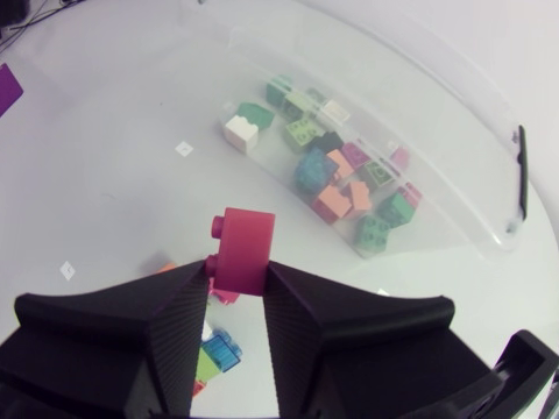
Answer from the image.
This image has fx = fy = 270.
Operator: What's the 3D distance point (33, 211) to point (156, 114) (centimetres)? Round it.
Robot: 21 centimeters
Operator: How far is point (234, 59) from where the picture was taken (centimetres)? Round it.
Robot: 14 centimeters
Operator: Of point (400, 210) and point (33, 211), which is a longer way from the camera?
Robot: point (33, 211)
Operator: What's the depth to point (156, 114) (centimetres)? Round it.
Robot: 30 centimeters
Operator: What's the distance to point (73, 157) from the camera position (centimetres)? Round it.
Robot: 26 centimeters
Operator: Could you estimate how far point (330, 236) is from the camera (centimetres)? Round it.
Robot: 28 centimeters
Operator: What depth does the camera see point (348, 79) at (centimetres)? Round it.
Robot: 29 centimeters
